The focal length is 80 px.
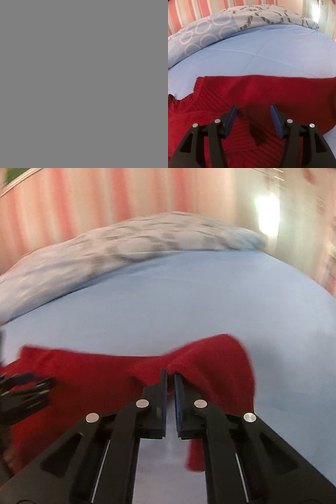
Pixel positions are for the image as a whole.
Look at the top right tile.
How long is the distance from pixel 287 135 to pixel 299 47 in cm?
29.1

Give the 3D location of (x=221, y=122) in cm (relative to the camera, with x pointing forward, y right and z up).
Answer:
(7.1, -3.2, -4.0)

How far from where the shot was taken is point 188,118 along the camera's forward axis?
0.11 m

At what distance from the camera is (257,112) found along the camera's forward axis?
0.397 feet

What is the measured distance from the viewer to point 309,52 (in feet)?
0.70

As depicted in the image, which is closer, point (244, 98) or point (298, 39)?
point (244, 98)

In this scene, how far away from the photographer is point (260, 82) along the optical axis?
15.4 centimetres

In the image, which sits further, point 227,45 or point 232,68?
point 227,45

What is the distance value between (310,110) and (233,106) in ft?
0.44

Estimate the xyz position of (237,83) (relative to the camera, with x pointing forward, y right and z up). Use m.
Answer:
(0.156, -0.029, 0.001)

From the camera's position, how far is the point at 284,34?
0.30 m

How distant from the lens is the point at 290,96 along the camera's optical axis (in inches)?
5.19

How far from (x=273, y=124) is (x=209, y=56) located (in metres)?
0.29

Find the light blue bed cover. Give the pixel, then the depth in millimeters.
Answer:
[265, 51], 223 millimeters

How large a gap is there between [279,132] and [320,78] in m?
0.18

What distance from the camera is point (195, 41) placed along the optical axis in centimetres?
26.7

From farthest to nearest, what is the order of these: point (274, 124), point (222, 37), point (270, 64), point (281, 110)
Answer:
point (222, 37) > point (270, 64) > point (281, 110) > point (274, 124)
